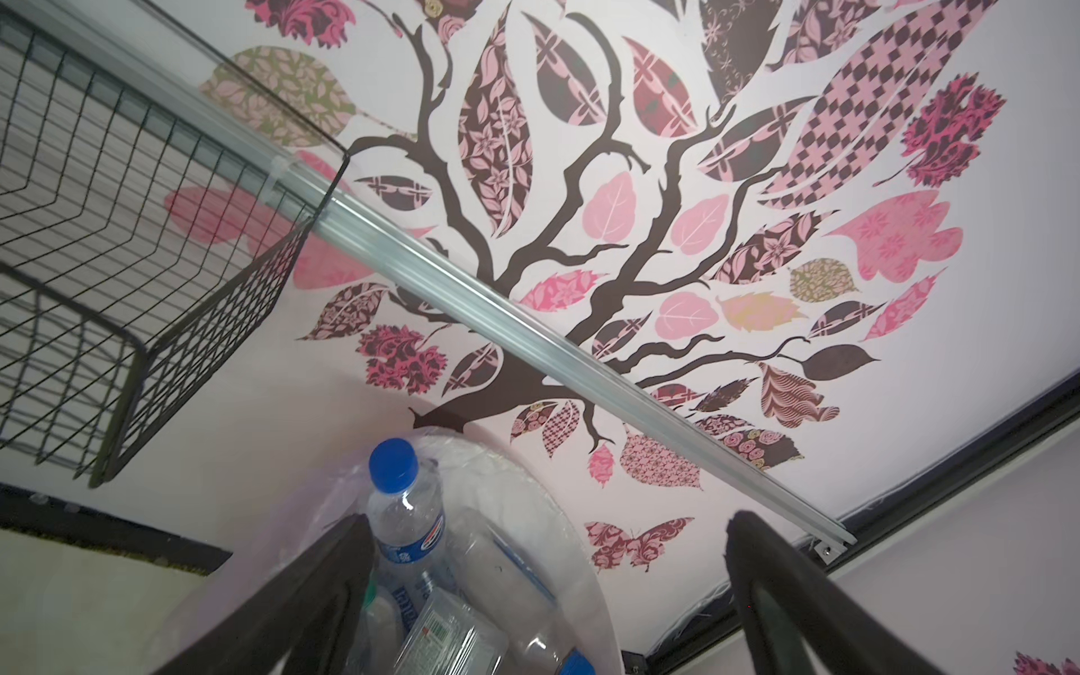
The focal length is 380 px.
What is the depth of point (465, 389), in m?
0.408
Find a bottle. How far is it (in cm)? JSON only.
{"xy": [406, 516], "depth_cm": 28.0}
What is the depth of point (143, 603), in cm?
36.1
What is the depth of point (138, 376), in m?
0.132
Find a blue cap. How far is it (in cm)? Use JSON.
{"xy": [391, 465], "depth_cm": 25.7}
